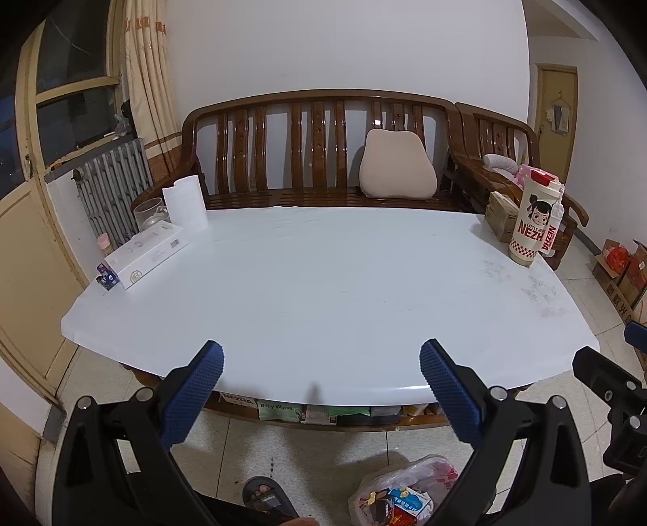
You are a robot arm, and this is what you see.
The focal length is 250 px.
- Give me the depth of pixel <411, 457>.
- ~54.7 centimetres
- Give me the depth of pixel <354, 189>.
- ~132.7 centimetres
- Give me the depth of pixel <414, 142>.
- ~114.9 centimetres
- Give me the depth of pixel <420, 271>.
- ~40.1 centimetres
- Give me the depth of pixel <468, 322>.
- ~30.7 centimetres
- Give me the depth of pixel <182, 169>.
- ~114.3 centimetres
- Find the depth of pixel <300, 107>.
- ~120.0 centimetres
